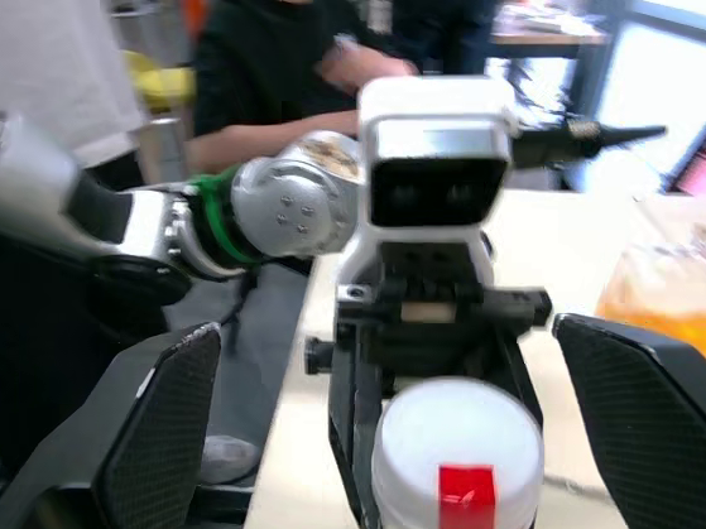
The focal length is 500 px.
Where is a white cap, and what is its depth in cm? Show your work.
Location: (459, 451)
Edge pixels: (374, 448), (542, 474)
Apparent size = √((542 − 374)² + (474 − 448)²) = 170 px
Physical size ≈ 3.2 cm
Distance = focal length × physical size / apparent size = 500 × 3.2 / 170 = 9.4 cm
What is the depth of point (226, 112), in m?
0.868
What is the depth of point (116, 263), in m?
0.300
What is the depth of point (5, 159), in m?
0.252
